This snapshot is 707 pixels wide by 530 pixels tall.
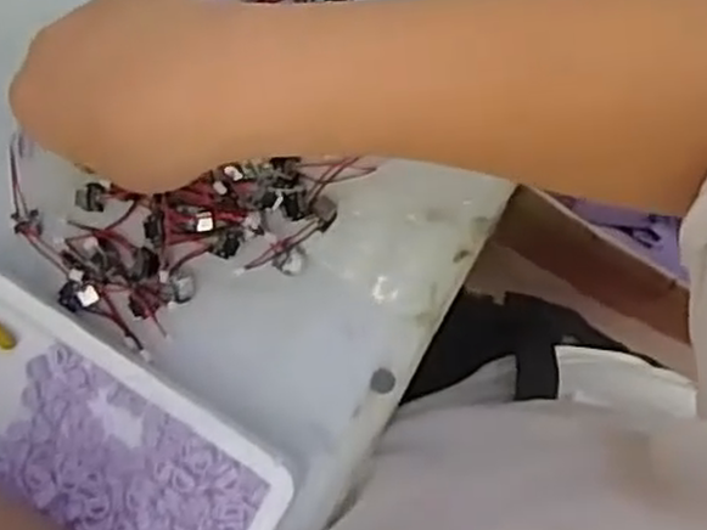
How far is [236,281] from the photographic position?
387 mm

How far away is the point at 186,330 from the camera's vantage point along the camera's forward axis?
0.385m

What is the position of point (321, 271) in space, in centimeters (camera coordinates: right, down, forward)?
(-1.4, 0.2, 38.7)

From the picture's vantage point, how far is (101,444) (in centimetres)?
37.5

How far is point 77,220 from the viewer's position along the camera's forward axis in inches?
15.36

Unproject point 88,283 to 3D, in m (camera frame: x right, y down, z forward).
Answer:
(-0.113, 0.007, 0.386)

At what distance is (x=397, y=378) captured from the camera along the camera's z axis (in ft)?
1.264

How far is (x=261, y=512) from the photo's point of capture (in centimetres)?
36.4

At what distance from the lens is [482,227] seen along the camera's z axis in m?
0.384

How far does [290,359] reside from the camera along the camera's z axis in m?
0.388

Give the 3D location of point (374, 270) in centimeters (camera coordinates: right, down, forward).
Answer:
(0.9, 0.1, 38.6)

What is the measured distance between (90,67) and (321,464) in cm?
18.8

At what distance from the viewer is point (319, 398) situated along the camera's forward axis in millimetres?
387
